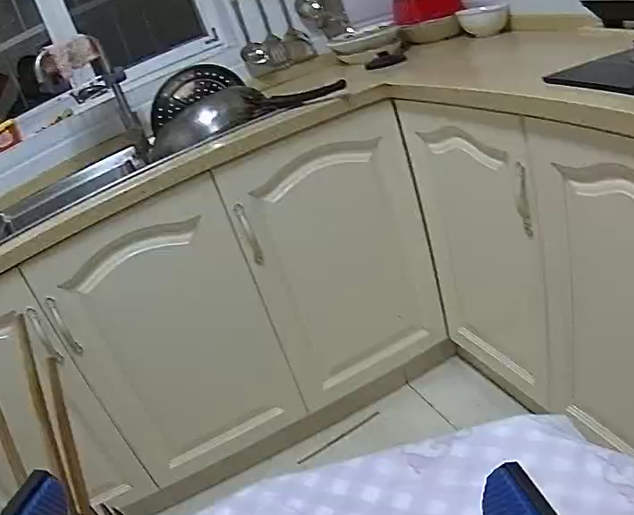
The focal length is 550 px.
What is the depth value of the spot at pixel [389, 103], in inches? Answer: Roughly 47.0 inches.
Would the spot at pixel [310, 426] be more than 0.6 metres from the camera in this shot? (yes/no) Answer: Yes.
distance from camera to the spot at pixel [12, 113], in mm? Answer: Roughly 1457 millimetres.
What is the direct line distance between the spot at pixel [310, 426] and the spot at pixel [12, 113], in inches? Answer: Roughly 49.9 inches.
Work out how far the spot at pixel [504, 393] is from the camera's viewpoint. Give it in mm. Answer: Roughly 1342 millimetres.
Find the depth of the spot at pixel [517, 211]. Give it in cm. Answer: Roughly 97.1 centimetres.
